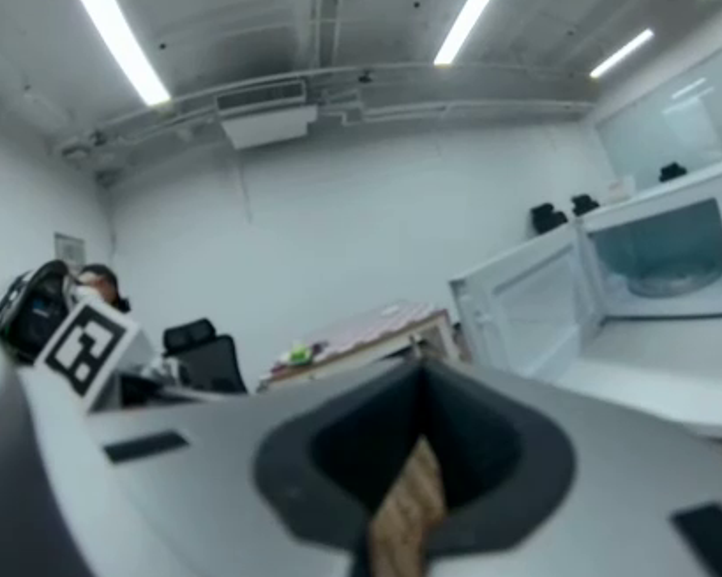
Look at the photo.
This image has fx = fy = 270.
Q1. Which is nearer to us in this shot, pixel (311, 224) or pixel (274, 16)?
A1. pixel (274, 16)

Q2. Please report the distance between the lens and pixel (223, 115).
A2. about 2.27m

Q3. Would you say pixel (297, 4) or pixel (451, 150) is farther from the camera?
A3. pixel (451, 150)

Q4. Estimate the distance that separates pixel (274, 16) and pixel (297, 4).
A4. about 0.35m

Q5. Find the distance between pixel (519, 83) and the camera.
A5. about 3.08m

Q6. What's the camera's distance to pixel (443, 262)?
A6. about 3.26m

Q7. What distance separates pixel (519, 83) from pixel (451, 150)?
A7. about 2.00m

